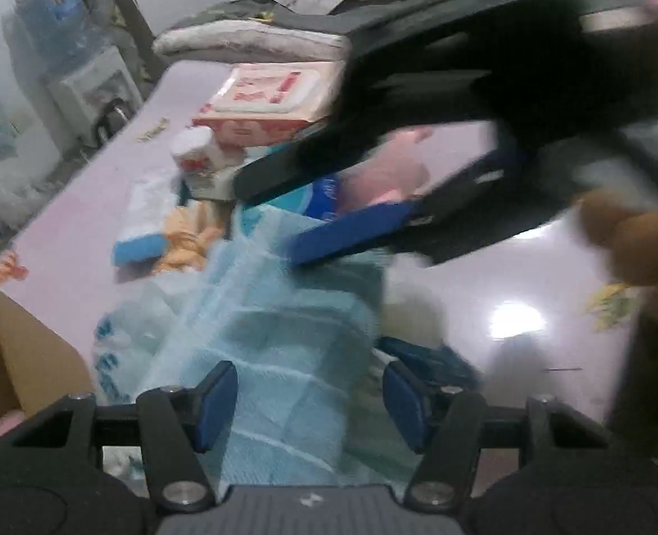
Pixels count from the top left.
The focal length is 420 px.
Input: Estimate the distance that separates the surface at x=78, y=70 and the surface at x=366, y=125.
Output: Roughly 167 cm in a straight line.
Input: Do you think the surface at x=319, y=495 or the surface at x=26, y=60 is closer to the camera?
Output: The surface at x=319, y=495, I think.
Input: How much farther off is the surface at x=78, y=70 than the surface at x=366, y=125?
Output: Looks like 115 cm.
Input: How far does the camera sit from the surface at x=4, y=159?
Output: I'd estimate 134 cm.
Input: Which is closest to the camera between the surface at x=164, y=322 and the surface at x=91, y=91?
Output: The surface at x=164, y=322 sits closer.
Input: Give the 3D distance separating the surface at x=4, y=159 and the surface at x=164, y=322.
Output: That's roughly 175 cm.
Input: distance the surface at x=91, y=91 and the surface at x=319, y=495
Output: Around 175 cm.
